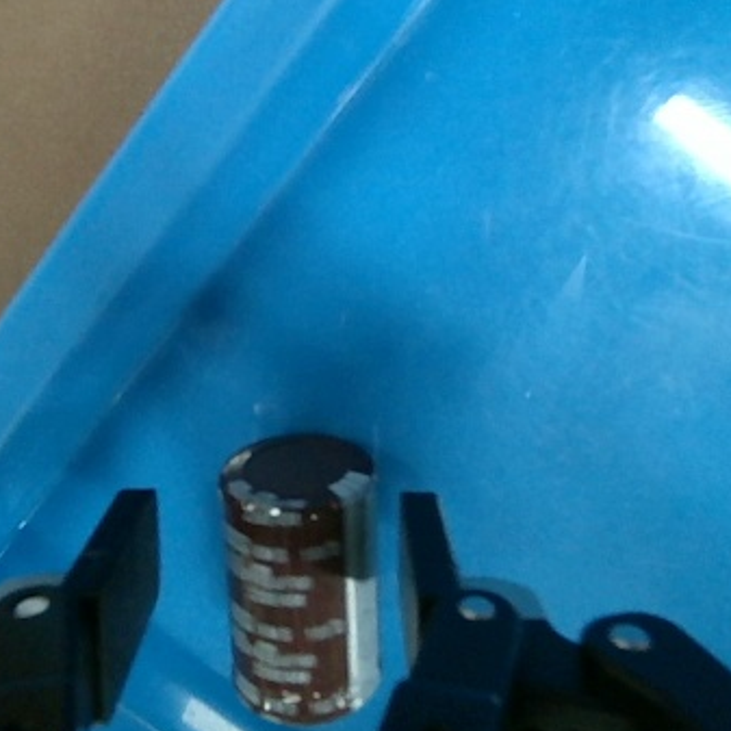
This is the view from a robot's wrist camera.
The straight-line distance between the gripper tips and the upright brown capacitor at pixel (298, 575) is 2.0cm.
